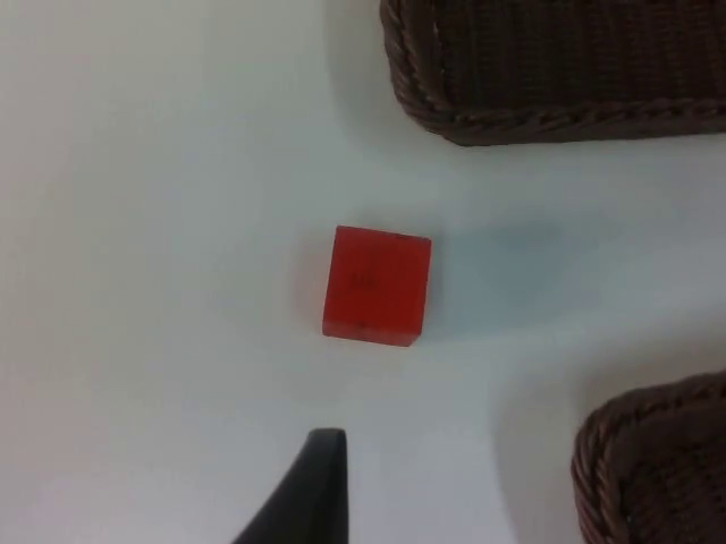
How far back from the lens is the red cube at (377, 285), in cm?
33.8 cm
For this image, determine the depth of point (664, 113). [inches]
13.7 in
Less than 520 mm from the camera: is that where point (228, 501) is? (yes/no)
yes
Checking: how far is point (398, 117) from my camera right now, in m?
0.415 m
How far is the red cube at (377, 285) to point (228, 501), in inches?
5.3 in
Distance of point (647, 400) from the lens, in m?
0.317 m
